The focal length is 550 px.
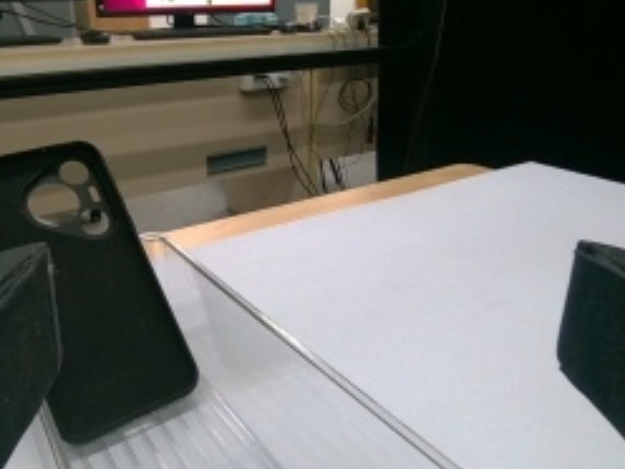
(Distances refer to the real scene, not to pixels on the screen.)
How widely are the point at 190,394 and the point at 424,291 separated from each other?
0.202 meters

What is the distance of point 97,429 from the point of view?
0.860 feet

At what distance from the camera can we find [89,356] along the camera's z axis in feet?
0.905

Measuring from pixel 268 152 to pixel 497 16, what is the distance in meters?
0.761

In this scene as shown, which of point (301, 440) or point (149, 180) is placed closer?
point (301, 440)

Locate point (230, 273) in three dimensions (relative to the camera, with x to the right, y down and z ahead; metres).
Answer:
(-0.068, 0.032, 0.445)

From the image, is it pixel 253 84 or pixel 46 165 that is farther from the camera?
pixel 253 84

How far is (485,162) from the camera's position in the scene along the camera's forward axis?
1792 mm

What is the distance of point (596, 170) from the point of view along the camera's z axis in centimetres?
149.6

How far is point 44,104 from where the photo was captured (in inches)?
51.26

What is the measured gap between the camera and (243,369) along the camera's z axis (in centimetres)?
28.1

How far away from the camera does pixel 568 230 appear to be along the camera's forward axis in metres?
0.541

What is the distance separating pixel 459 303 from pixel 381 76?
130.4cm

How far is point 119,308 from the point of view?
295 mm

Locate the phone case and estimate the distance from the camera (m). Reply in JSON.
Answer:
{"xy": [91, 291], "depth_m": 0.292}

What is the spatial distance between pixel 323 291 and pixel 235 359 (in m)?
0.144

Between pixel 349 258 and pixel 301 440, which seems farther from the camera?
pixel 349 258

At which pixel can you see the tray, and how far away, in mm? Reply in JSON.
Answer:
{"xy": [268, 432], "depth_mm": 274}

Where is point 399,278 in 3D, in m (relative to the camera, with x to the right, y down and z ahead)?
(0.067, 0.035, 0.443)
